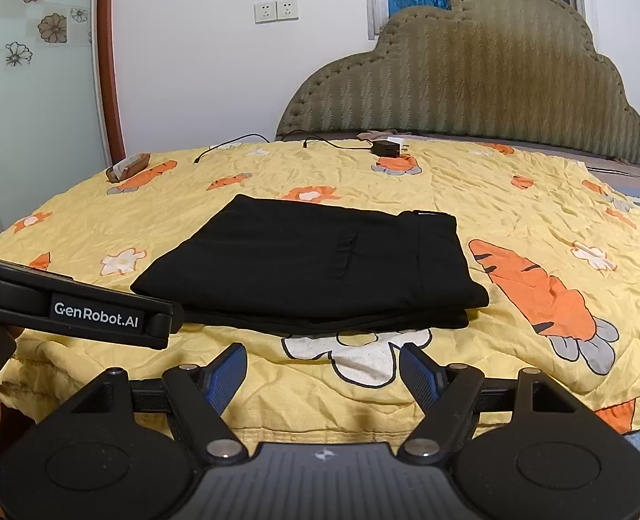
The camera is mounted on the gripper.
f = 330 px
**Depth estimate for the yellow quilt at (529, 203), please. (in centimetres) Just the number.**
47.5

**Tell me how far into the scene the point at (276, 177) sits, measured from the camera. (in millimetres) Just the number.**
620

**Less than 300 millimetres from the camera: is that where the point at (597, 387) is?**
Yep.

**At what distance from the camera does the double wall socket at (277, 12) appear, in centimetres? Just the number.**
106.3

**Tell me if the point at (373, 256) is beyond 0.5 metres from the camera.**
Nope.

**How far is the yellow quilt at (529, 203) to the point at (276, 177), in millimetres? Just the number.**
456

